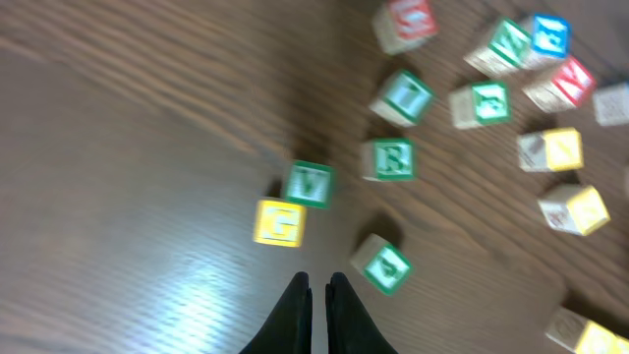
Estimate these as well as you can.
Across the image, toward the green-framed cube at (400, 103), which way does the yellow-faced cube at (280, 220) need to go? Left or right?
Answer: right
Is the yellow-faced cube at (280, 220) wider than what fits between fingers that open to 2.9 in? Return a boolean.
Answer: false
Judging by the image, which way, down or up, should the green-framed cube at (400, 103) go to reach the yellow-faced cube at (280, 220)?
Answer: down
